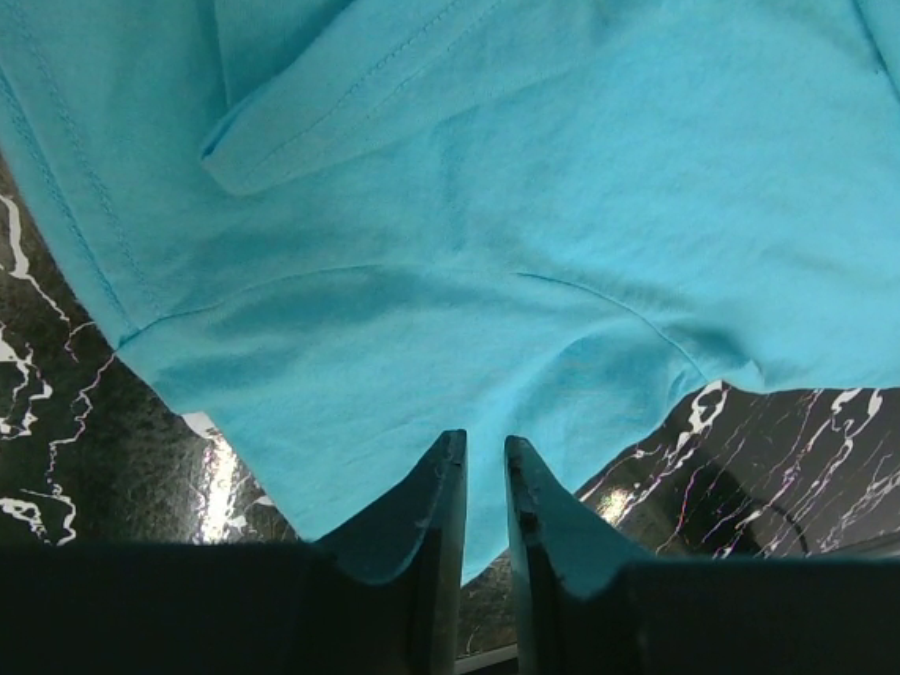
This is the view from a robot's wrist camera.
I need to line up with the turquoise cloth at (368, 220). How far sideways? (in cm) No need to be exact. Roughly 3cm left.
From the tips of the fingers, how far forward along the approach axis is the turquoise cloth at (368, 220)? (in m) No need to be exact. 0.05m or so.
